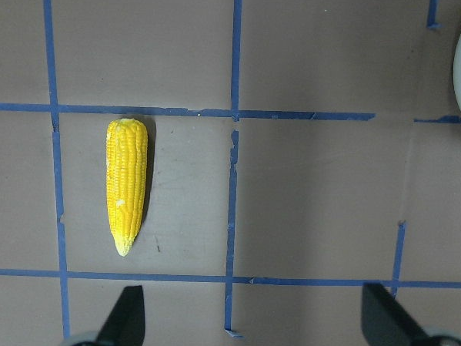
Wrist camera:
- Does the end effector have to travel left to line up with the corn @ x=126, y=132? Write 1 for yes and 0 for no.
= 1
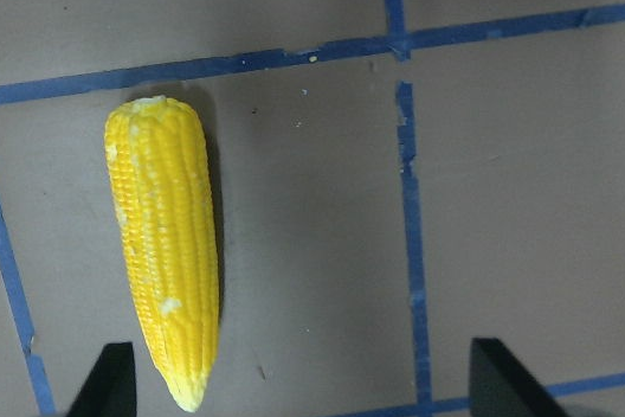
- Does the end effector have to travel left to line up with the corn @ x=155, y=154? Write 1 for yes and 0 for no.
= 1
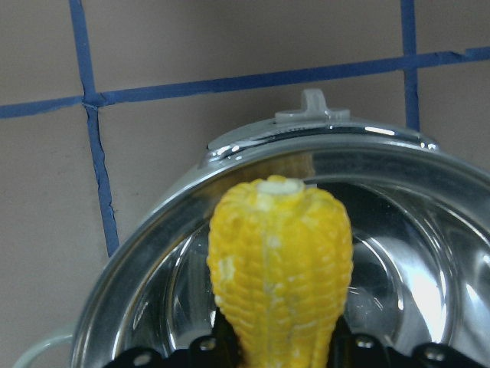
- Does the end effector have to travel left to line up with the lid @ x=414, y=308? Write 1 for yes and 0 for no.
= 0
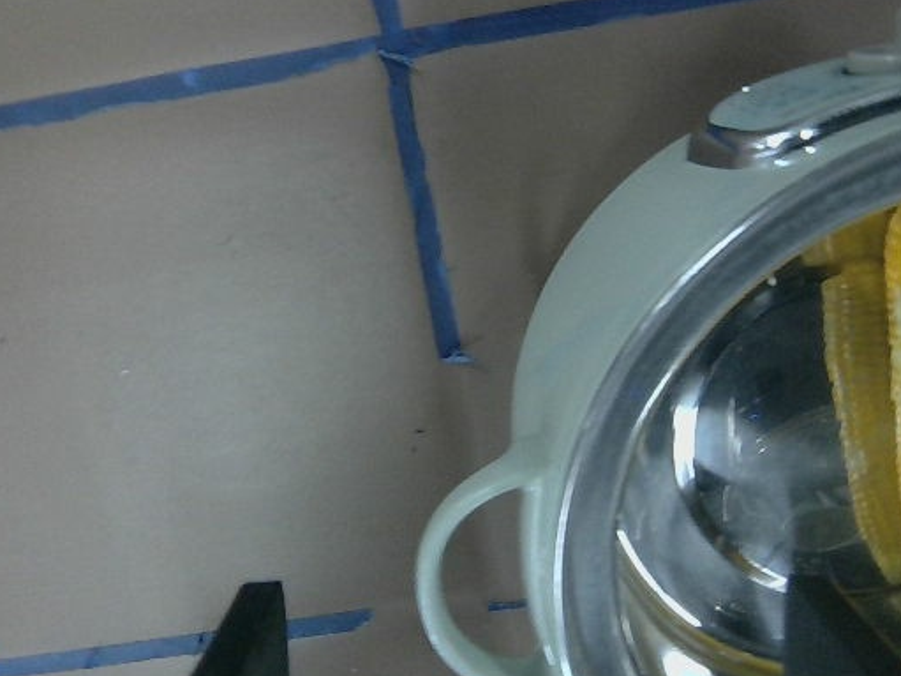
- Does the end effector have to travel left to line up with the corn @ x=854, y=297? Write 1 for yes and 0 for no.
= 0
